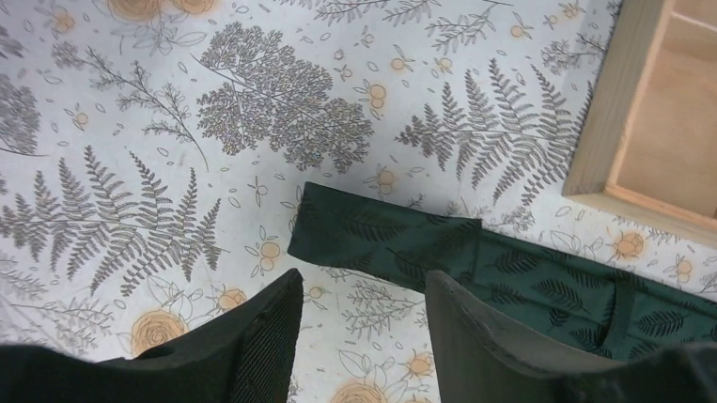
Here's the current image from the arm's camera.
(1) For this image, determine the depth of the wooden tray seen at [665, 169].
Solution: 11.3 inches
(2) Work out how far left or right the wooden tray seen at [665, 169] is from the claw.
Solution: 8.5 inches right
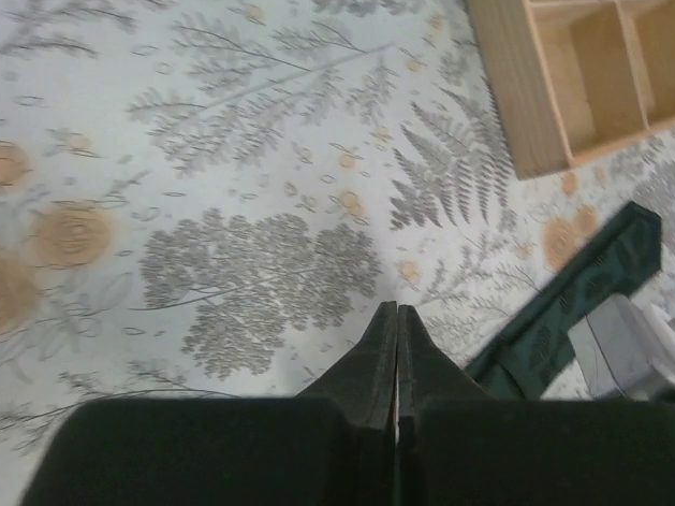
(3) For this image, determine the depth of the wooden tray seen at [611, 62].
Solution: 15.1 inches
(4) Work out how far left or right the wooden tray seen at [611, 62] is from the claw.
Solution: 6.8 inches right
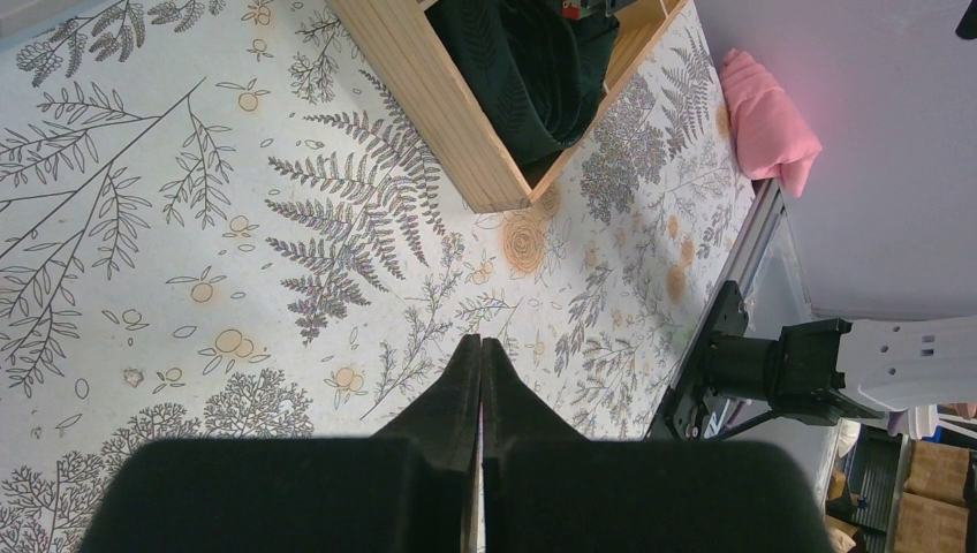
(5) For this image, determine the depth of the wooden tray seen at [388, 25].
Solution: 9.3 inches
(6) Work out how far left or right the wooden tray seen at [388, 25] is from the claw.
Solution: 1.9 inches left
